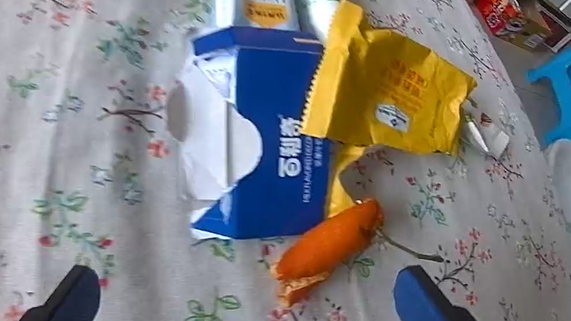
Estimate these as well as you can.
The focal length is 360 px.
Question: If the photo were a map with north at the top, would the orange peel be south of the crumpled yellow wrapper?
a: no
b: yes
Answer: b: yes

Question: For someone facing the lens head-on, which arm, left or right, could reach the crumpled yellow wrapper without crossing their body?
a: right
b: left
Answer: b: left

